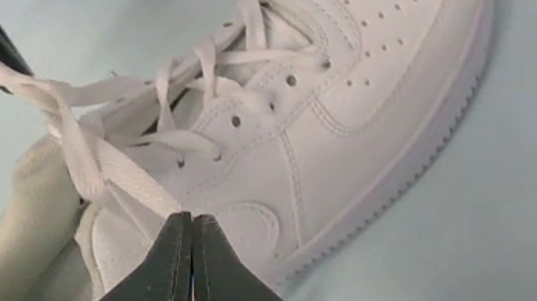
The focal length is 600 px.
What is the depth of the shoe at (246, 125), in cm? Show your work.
Real size ≈ 18.3 cm
Edge pixels: (58, 197), (489, 34)
Apparent size = √((489 − 58)² + (197 − 34)²) = 461 px
Distance from the camera = focal length × real size / apparent size = 600 × 18.3 / 461 = 23.8 cm
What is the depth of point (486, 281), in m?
0.24
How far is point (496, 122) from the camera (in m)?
0.25
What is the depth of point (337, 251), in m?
0.27
